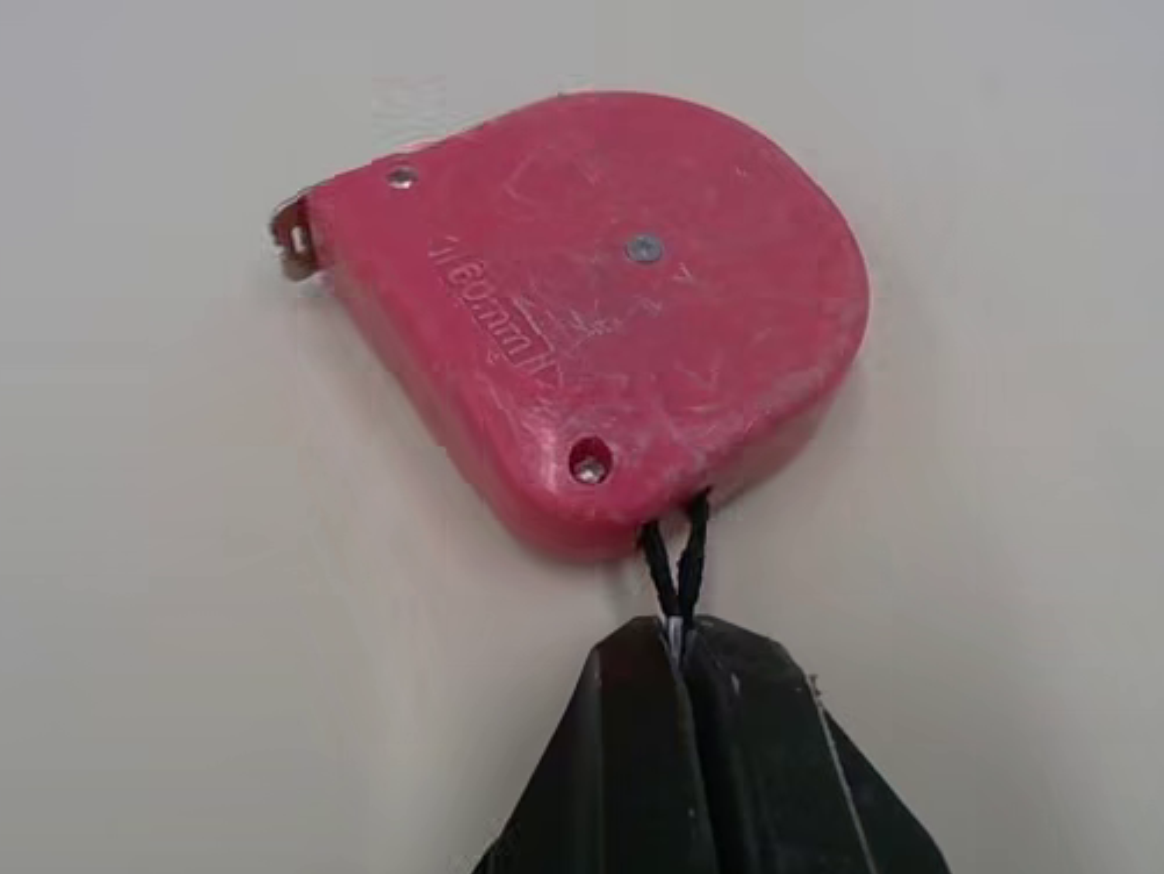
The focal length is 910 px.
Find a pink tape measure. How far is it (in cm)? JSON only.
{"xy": [598, 303], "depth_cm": 9.9}
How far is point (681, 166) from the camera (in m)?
0.109
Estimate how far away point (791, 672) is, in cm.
8.0
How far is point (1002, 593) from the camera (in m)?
0.110
